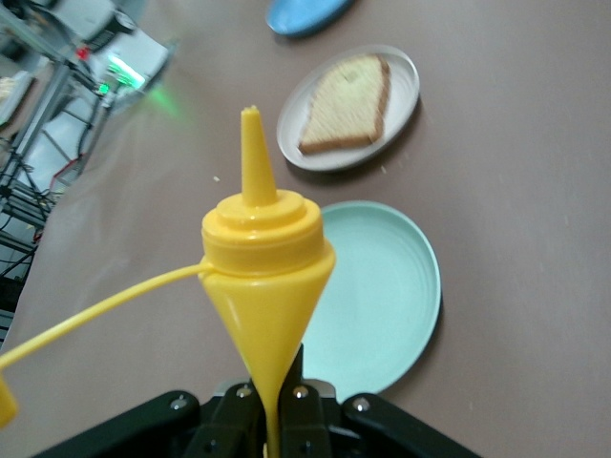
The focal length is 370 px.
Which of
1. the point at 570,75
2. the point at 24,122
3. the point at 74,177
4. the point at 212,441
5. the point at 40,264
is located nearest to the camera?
the point at 212,441

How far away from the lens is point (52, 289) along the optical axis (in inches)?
27.33

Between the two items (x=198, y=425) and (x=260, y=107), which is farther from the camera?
(x=260, y=107)

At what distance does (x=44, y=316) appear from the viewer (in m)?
0.663

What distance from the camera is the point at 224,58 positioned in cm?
77.9

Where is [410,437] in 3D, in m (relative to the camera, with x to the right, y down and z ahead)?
(0.026, 0.053, 0.094)

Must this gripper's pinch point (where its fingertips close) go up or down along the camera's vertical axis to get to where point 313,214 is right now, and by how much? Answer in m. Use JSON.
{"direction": "up", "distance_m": 0.064}

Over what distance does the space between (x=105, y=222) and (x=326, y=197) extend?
0.487 meters

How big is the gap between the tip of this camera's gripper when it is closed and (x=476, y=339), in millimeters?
203

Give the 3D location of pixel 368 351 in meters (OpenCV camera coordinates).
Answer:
(0.055, 0.109, 0.333)

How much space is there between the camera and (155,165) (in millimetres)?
715

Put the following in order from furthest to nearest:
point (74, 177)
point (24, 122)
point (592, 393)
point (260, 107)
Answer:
point (24, 122)
point (74, 177)
point (260, 107)
point (592, 393)

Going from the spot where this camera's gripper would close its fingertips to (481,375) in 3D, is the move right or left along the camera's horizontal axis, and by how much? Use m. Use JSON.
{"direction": "right", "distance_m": 0.146}

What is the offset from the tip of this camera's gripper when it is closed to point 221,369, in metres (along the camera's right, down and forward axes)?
(-0.085, 0.096, 0.248)

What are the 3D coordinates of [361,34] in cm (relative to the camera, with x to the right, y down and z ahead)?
(8.4, -30.6, 57.4)

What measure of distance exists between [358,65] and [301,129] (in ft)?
0.382

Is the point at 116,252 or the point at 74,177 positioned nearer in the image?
the point at 116,252

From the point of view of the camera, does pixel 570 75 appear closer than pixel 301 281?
No

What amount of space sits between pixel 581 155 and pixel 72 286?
76.8 centimetres

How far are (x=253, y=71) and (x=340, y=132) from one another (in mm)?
323

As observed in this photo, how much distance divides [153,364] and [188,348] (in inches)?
2.37

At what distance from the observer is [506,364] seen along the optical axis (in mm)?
281

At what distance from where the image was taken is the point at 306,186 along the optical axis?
0.479 meters

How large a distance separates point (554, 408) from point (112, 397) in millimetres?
493

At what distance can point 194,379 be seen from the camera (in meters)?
0.425

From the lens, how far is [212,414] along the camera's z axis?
110mm

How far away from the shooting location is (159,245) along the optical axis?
1.914ft
